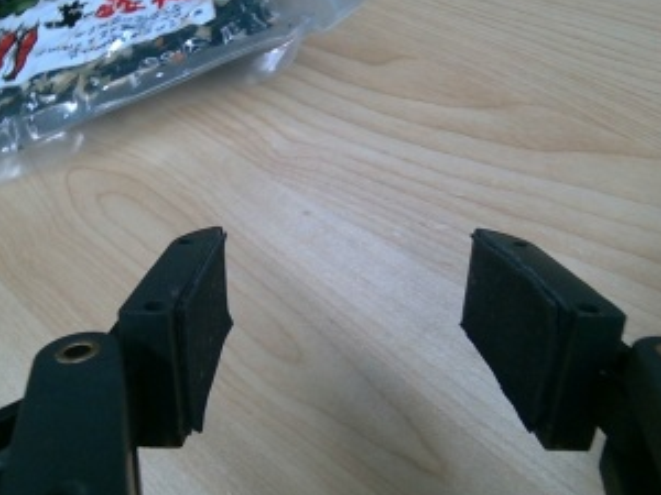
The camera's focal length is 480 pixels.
Prompt: Depth of the bag at pixel (80, 49) from the viewer?
Response: 19.7 cm

Prompt: In three-dimensional space, how far apart are the bag at pixel (80, 49) and the point at (76, 216)?
Response: 7.8 cm

Prompt: Compute the depth of the point at (168, 403) in camera coordinates.
Response: 7.2 cm

Prompt: Estimate the camera's range to the point at (483, 166).
Response: 17.2 cm

Prompt: is the point at (76, 216) further away than 40 cm from cam
Response: nope

Prompt: So how far away from us is the point at (507, 421) in this picture?
Response: 12.8 cm

Prompt: Is the point at (106, 276) farther from the camera than the point at (201, 73), or is it the other way around?
Response: the point at (201, 73)

Prompt: The point at (657, 379) is how far from the camera?
Response: 6.4 cm

